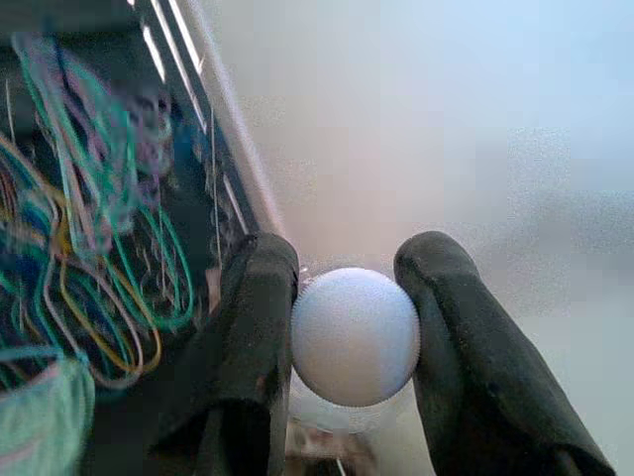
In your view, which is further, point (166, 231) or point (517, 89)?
point (166, 231)

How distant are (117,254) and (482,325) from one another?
59.7 centimetres

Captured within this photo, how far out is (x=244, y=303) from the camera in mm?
72

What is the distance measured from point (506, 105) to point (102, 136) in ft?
1.784

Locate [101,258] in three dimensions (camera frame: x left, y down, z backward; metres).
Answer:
(0.309, 0.030, -0.560)

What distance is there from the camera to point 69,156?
550 millimetres

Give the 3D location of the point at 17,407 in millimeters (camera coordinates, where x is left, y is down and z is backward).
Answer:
(392, 218, -514)

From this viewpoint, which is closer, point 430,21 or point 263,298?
point 263,298

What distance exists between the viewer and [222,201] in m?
0.681

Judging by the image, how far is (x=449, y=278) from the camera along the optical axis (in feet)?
0.251

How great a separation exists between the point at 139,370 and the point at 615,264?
584 mm

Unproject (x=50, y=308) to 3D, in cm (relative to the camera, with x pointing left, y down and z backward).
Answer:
(36.3, 9.6, -53.2)

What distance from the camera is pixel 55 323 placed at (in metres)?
0.534

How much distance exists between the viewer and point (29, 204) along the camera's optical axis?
20.79 inches

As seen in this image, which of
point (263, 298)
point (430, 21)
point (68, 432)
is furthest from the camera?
point (68, 432)

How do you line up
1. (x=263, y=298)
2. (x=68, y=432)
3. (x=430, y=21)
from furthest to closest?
(x=68, y=432), (x=430, y=21), (x=263, y=298)

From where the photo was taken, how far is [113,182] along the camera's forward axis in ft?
1.869

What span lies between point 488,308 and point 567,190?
0.642ft

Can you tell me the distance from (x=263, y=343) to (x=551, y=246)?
239mm

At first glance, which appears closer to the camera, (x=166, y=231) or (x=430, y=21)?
(x=430, y=21)

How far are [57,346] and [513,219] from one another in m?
0.572

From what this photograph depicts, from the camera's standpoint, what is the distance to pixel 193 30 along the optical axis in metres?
0.664

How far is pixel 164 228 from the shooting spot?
23.92 inches
